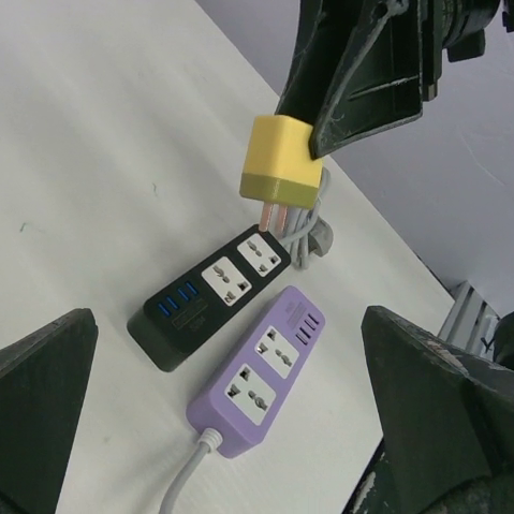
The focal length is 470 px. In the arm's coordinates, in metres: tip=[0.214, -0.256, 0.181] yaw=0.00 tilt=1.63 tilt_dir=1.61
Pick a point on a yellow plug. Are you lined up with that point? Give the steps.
Yellow plug: at (282, 174)
Spot straight below the gripper: (62, 473)
Offset right in the image ≈ 0.034 m
Offset up in the image ≈ 0.105 m
Image right, in the arm's axes = (cos(yaw), sin(yaw)) = (cos(0.00), sin(0.00)) = (1.000, 0.000)
Image up, in the arm's axes = (-sin(yaw), cos(yaw)) = (0.000, 1.000)
Move = offset right × image right + offset up × image up = 0.034 × (1.000, 0.000) + 0.105 × (0.000, 1.000) = (0.034, 0.105) m
New position = tip + move = (0.214, -0.256) + (0.034, 0.105) = (0.248, -0.151) m
Length of the move = √(0.034² + 0.105²) = 0.110 m
Lined up (within 0.02 m)? 0.110 ≥ 0.02, so no
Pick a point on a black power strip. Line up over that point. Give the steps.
Black power strip: at (185, 313)
Spot straight below the gripper: (62, 473)
Offset right in the image ≈ 0.050 m
Offset up in the image ≈ 0.108 m
Image right, in the arm's axes = (cos(yaw), sin(yaw)) = (cos(0.00), sin(0.00)) = (1.000, 0.000)
Image up, in the arm's axes = (-sin(yaw), cos(yaw)) = (0.000, 1.000)
Move = offset right × image right + offset up × image up = 0.050 × (1.000, 0.000) + 0.108 × (0.000, 1.000) = (0.050, 0.108) m
New position = tip + move = (0.214, -0.256) + (0.050, 0.108) = (0.264, -0.148) m
Length of the move = √(0.050² + 0.108²) = 0.119 m
Already lined up (within 0.02 m)? 0.119 ≥ 0.02, so no
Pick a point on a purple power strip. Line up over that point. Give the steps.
Purple power strip: at (238, 402)
Spot straight below the gripper: (62, 473)
Offset right in the image ≈ 0.096 m
Offset up in the image ≈ 0.054 m
Image right, in the arm's axes = (cos(yaw), sin(yaw)) = (cos(0.00), sin(0.00)) = (1.000, 0.000)
Image up, in the arm's axes = (-sin(yaw), cos(yaw)) = (0.000, 1.000)
Move = offset right × image right + offset up × image up = 0.096 × (1.000, 0.000) + 0.054 × (0.000, 1.000) = (0.096, 0.054) m
New position = tip + move = (0.214, -0.256) + (0.096, 0.054) = (0.310, -0.202) m
Length of the move = √(0.096² + 0.054²) = 0.110 m
Already lined up (within 0.02 m)? 0.110 ≥ 0.02, so no
